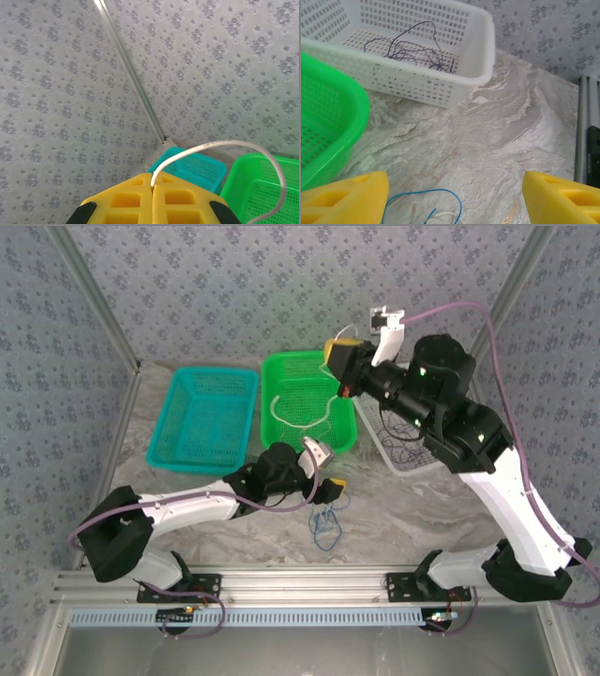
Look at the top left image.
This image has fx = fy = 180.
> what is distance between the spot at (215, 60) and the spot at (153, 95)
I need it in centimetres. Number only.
38
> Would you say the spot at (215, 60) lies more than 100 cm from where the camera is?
No
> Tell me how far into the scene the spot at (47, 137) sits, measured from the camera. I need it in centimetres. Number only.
65
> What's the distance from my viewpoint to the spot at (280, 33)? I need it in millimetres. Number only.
445
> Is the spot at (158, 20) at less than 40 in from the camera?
Yes
